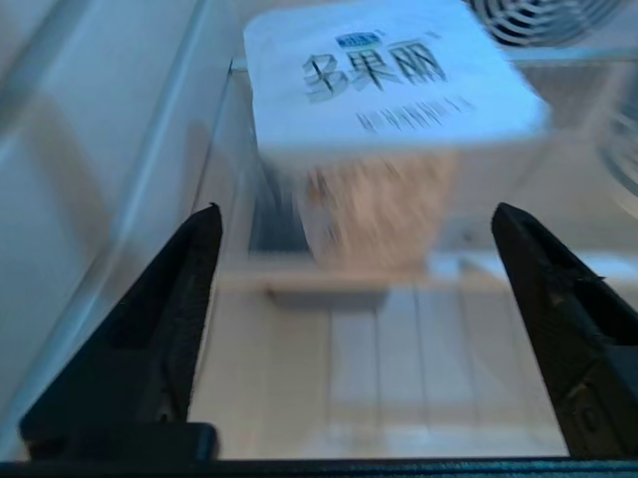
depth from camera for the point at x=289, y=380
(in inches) 11.0
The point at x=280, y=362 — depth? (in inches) 11.3
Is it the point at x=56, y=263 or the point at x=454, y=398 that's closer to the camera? point at x=56, y=263
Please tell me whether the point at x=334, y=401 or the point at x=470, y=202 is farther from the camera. point at x=470, y=202
